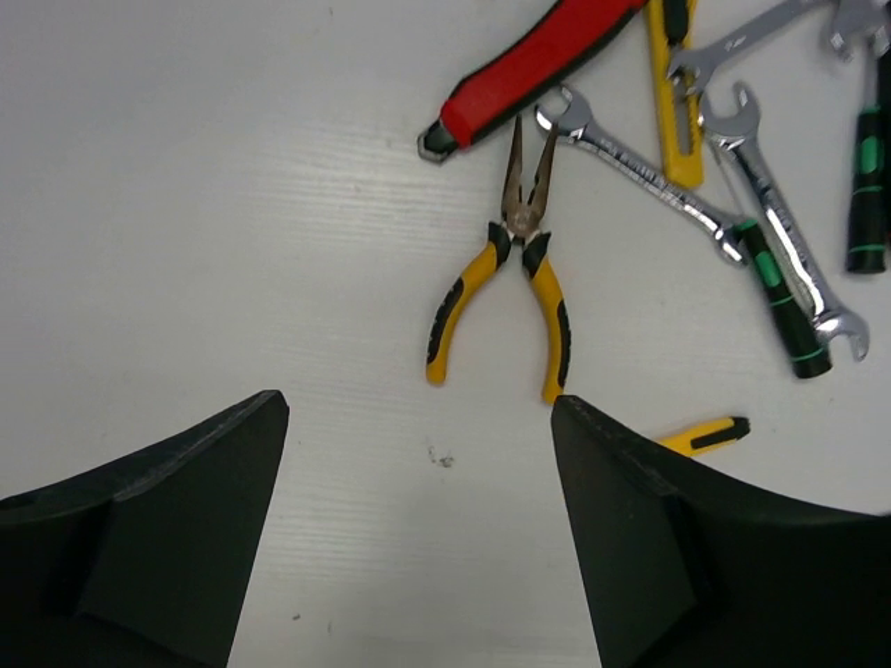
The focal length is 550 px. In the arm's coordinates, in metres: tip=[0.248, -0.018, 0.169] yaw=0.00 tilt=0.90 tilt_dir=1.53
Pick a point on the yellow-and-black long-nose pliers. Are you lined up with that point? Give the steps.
Yellow-and-black long-nose pliers: at (521, 216)
Spot straight below the gripper: (415, 377)
Error right in the image ≈ 0.058 m
Error up in the image ≈ 0.091 m
Image right, in the arm's axes = (cos(yaw), sin(yaw)) = (cos(0.00), sin(0.00)) = (1.000, 0.000)
Image up, in the arm's axes = (-sin(yaw), cos(yaw)) = (0.000, 1.000)
Move = error right × image right + error up × image up = 0.058 × (1.000, 0.000) + 0.091 × (0.000, 1.000) = (0.058, 0.091) m
New position = tip + move = (0.248, -0.018) + (0.058, 0.091) = (0.306, 0.073) m
Length of the move = √(0.058² + 0.091²) = 0.108 m
Lined up (within 0.02 m)? 0.108 ≥ 0.02, so no
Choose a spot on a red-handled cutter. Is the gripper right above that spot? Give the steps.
Red-handled cutter: at (577, 28)
Spot straight below the gripper: (415, 377)
Error right in the image ≈ 0.086 m
Error up in the image ≈ 0.192 m
Image right, in the arm's axes = (cos(yaw), sin(yaw)) = (cos(0.00), sin(0.00)) = (1.000, 0.000)
Image up, in the arm's axes = (-sin(yaw), cos(yaw)) = (0.000, 1.000)
Move = error right × image right + error up × image up = 0.086 × (1.000, 0.000) + 0.192 × (0.000, 1.000) = (0.086, 0.192) m
New position = tip + move = (0.248, -0.018) + (0.086, 0.192) = (0.334, 0.174) m
Length of the move = √(0.086² + 0.192²) = 0.210 m
Lined up (within 0.02 m)? 0.210 ≥ 0.02, so no
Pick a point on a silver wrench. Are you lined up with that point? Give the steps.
Silver wrench: at (731, 132)
Spot straight below the gripper: (415, 377)
Error right in the image ≈ 0.181 m
Error up in the image ≈ 0.142 m
Image right, in the arm's axes = (cos(yaw), sin(yaw)) = (cos(0.00), sin(0.00)) = (1.000, 0.000)
Image up, in the arm's axes = (-sin(yaw), cos(yaw)) = (0.000, 1.000)
Move = error right × image right + error up × image up = 0.181 × (1.000, 0.000) + 0.142 × (0.000, 1.000) = (0.181, 0.142) m
New position = tip + move = (0.248, -0.018) + (0.181, 0.142) = (0.429, 0.124) m
Length of the move = √(0.181² + 0.142²) = 0.230 m
Lined up (within 0.02 m)? 0.230 ≥ 0.02, so no
